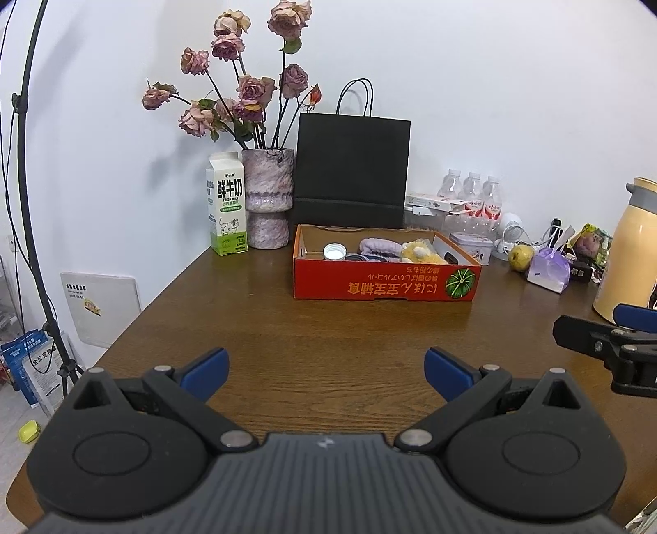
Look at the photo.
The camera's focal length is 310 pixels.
Q: Out of the surface at column 292, row 243 and the surface at column 161, row 345, which one is the farther away?
A: surface at column 292, row 243
Q: Estimate depth: the surface at column 397, row 93. In m, please. A rough figure will do. Just the number.
A: 0.69
Q: Estimate the true distance between the surface at column 487, row 333 and the surface at column 161, row 345. In m, please. A rough figure will do. Just the number.
A: 0.48
Q: Which is closest to the camera between the surface at column 161, row 53 and the surface at column 150, row 386?
A: surface at column 150, row 386
Q: Estimate depth: the surface at column 487, row 333. In m, please. A rough figure will do. Just the number.
A: 0.43
Q: Quick one: depth of the surface at column 275, row 466, in m? A rough figure will do. Just the number.
A: 0.05
Q: How distant is the surface at column 397, row 93 from the surface at column 275, row 466, in m? A rough figure will do. Just the number.
A: 0.85
